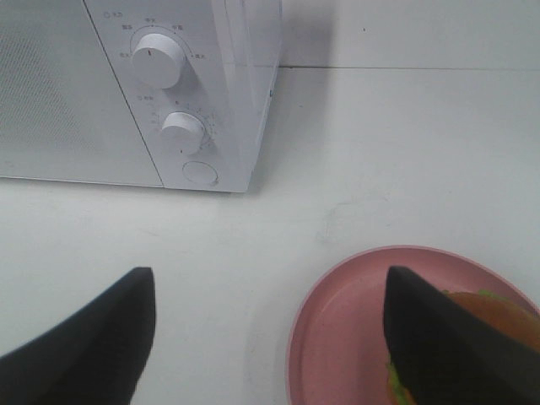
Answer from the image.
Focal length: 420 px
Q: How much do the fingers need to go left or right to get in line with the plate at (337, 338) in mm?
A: My estimate is 61 mm right.
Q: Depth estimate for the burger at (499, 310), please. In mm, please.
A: The depth is 264 mm.
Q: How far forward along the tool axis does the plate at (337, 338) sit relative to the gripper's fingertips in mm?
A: It's 184 mm.
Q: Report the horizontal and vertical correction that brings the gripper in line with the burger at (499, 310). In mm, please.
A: Just 145 mm right and 94 mm down.
